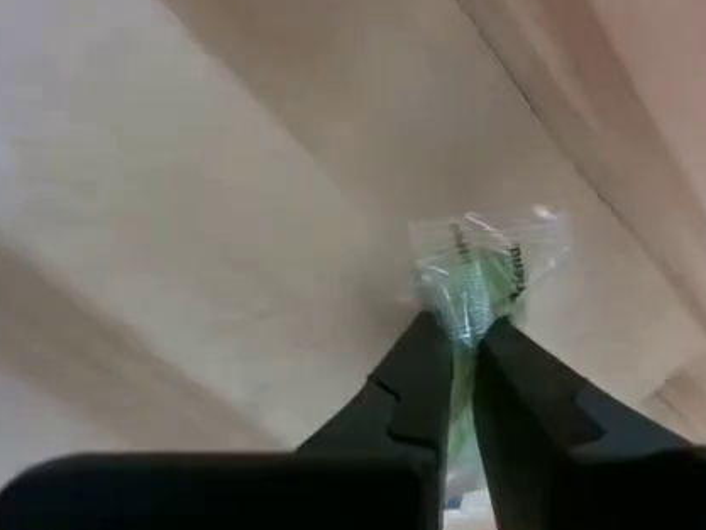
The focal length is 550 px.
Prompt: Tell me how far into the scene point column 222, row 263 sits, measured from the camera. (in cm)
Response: 10.2 cm

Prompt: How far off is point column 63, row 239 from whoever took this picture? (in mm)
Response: 97 mm

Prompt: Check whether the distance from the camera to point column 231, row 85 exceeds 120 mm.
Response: no

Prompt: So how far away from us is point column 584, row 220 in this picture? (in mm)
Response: 111 mm

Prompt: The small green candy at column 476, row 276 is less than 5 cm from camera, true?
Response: no

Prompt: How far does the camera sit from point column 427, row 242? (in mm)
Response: 107 mm

